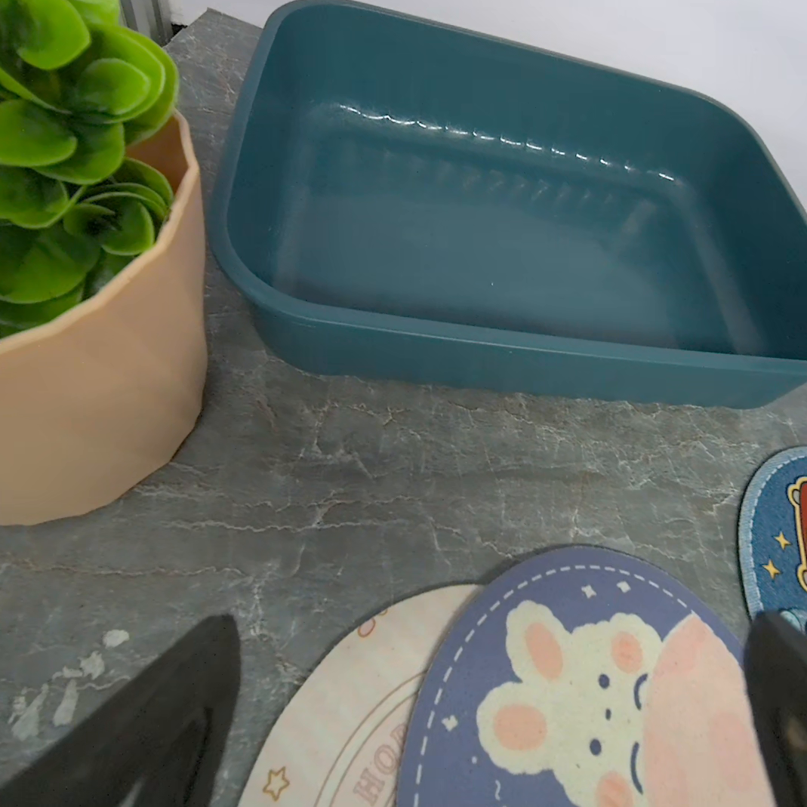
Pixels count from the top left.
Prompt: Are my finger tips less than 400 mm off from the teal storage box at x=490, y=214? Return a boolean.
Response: True

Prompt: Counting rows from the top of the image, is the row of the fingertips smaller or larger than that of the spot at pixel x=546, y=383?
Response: Larger

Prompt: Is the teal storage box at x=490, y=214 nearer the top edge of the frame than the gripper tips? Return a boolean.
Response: True

